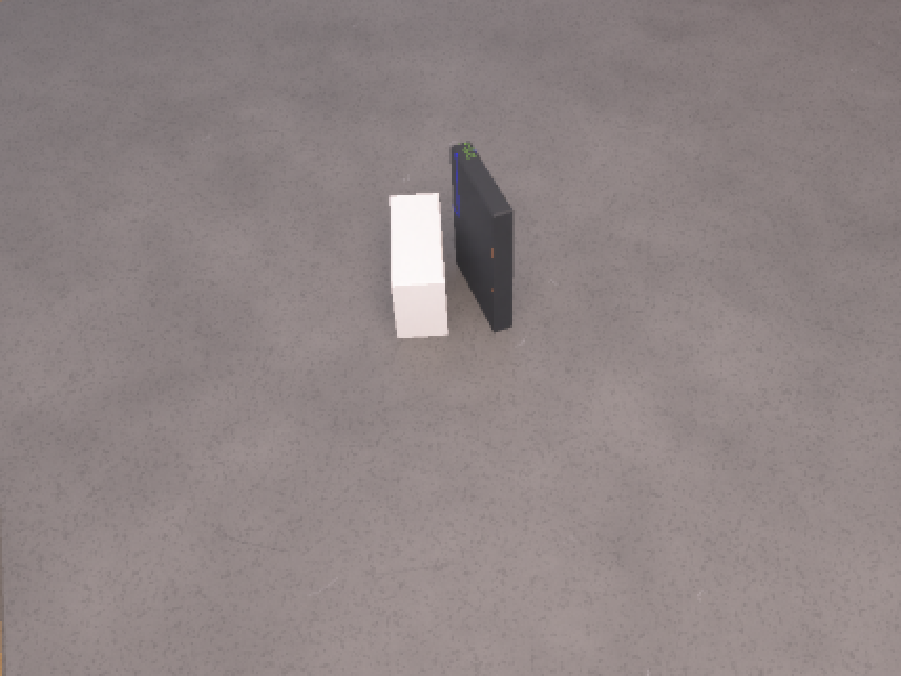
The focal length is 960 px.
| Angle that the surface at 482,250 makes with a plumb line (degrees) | 0 |
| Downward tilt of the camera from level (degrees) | 50 |
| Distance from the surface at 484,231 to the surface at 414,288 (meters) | 0.036 |
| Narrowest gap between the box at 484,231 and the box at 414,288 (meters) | 0.006 |
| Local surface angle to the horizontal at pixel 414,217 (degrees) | 0 |
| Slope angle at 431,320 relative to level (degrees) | 90 |
